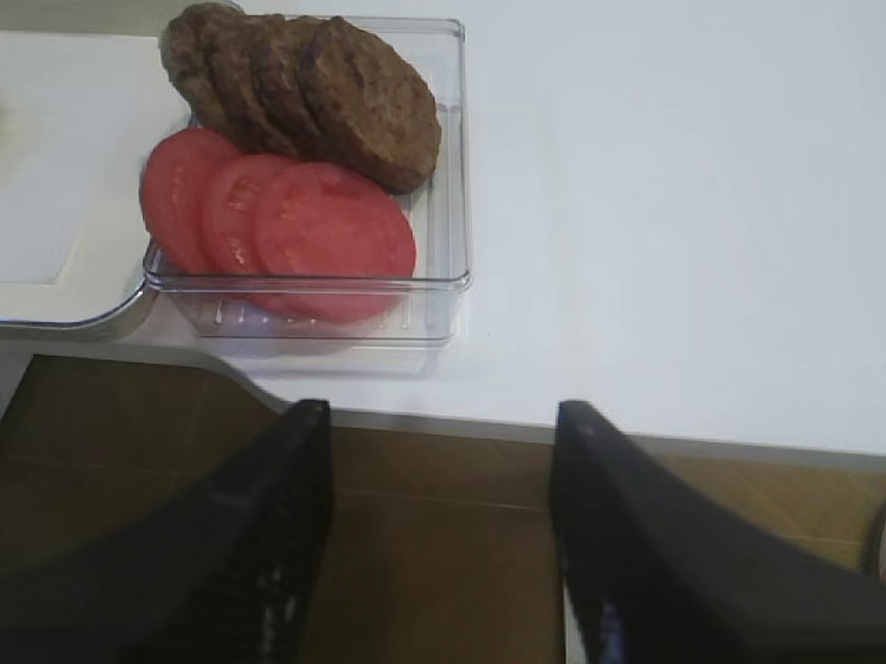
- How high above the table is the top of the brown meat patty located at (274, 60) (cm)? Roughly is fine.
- 7 centimetres
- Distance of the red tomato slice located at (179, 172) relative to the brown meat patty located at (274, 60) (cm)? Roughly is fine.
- 8 centimetres
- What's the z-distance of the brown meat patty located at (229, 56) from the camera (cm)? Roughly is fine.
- 32 centimetres
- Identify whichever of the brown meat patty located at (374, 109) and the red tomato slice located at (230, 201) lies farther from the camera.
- the brown meat patty
